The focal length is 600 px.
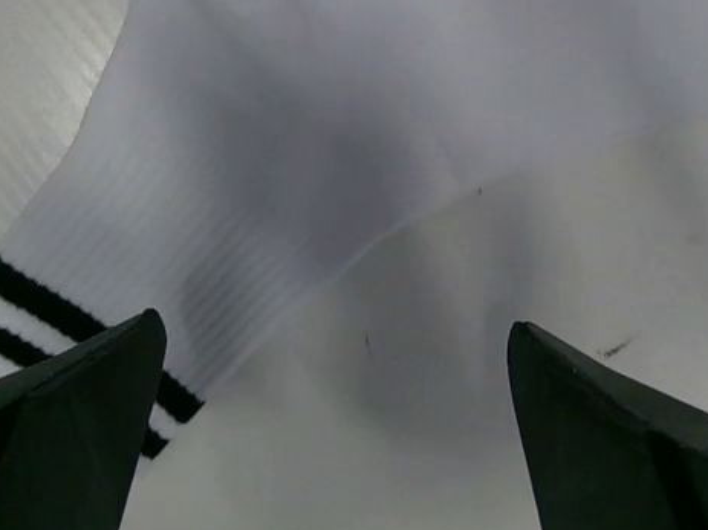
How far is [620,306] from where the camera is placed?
17.7 centimetres

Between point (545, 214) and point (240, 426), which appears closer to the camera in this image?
point (545, 214)

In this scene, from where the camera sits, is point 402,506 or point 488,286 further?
point 402,506

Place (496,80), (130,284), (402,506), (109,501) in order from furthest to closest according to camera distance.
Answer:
(402,506) > (130,284) > (496,80) > (109,501)

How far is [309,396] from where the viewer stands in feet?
0.61

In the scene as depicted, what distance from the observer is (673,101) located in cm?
15.2

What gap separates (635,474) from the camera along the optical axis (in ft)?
0.26

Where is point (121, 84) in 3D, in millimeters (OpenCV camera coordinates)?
(-58, -45, 149)

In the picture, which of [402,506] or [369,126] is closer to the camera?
[369,126]

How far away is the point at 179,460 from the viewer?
7.65 inches

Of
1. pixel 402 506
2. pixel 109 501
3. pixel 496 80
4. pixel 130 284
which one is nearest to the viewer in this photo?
pixel 109 501

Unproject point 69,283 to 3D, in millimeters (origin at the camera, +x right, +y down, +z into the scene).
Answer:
(-81, 5, 171)

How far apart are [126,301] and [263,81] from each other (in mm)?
75

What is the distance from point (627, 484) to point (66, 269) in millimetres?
150

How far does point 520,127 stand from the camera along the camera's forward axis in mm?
155

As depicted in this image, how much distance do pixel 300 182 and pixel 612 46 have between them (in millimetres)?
85

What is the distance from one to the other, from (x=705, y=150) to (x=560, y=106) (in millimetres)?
45

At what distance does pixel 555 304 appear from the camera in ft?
0.58

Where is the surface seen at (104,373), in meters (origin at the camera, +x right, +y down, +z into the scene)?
(-0.048, 0.021, 0.116)

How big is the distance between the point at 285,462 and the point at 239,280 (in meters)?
0.07

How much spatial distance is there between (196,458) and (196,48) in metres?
0.13

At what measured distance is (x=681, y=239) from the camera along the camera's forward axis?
0.558ft

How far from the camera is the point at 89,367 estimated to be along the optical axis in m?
0.11
